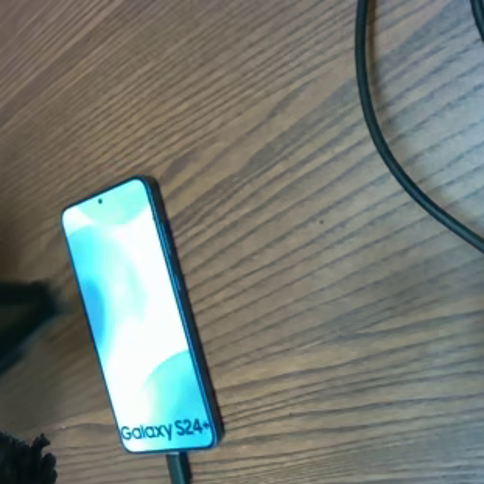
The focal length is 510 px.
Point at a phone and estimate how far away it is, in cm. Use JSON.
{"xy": [122, 246], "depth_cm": 29.3}
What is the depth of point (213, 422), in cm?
28.2
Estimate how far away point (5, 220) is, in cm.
34.9
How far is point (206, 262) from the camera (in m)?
0.279
